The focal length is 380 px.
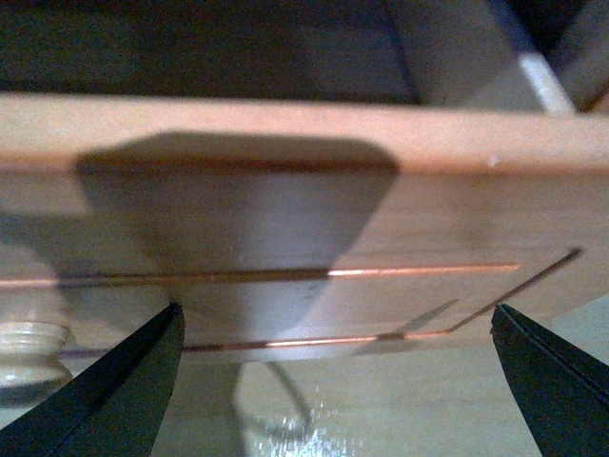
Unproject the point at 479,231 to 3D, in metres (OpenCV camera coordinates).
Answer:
(0.037, 0.000, 0.079)

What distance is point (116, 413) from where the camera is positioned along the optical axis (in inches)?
2.77

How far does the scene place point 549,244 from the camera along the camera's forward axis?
0.297ft

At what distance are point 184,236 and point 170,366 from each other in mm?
38

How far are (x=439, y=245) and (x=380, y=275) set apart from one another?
0.017 meters

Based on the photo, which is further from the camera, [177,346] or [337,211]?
[177,346]

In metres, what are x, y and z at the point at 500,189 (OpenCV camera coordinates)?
(0.034, -0.007, 0.065)

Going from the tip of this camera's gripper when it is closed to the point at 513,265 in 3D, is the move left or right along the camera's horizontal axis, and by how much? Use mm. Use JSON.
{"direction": "right", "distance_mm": 48}

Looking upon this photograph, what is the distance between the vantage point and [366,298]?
4.25 inches

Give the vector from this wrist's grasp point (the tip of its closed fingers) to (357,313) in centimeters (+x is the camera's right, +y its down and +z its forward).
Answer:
(0.9, 0.3, 2.0)

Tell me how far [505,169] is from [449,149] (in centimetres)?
1.0

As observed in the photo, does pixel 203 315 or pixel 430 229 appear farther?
pixel 203 315

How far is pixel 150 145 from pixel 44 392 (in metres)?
0.072

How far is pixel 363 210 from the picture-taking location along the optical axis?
0.067m

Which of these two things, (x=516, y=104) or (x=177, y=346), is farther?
(x=516, y=104)

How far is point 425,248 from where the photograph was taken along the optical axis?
3.29 inches

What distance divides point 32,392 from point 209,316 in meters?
0.044

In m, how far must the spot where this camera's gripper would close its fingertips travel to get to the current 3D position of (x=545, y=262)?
0.059

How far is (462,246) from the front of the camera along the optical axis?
0.279ft

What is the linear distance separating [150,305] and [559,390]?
95 millimetres

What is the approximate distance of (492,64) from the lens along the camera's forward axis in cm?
15.3

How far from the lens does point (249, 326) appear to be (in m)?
0.118

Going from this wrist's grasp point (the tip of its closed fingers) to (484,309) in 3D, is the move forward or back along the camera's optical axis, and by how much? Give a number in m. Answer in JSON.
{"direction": "forward", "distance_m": 0.034}

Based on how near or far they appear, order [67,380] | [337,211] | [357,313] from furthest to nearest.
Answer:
[357,313]
[67,380]
[337,211]

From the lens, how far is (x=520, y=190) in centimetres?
6.6

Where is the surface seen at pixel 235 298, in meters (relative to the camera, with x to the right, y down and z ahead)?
(-0.018, 0.017, 0.098)

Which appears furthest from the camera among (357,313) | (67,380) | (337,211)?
(357,313)
